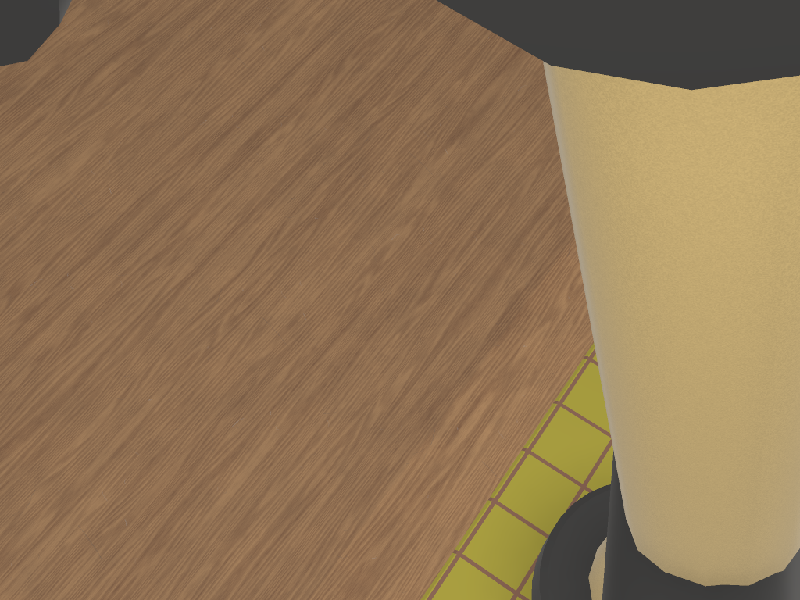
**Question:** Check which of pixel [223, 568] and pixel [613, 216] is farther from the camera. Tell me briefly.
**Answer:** Pixel [223, 568], by depth.

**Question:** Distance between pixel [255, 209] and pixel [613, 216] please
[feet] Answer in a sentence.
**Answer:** That's roughly 4.5 feet.

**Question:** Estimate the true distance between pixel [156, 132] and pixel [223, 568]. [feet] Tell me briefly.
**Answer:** approx 2.4 feet

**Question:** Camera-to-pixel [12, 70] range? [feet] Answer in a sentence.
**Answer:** It's roughly 5.5 feet from the lens.

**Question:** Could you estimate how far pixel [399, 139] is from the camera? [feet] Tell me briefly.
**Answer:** Roughly 5.3 feet.

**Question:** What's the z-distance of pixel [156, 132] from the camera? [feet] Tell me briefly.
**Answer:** 5.3 feet.

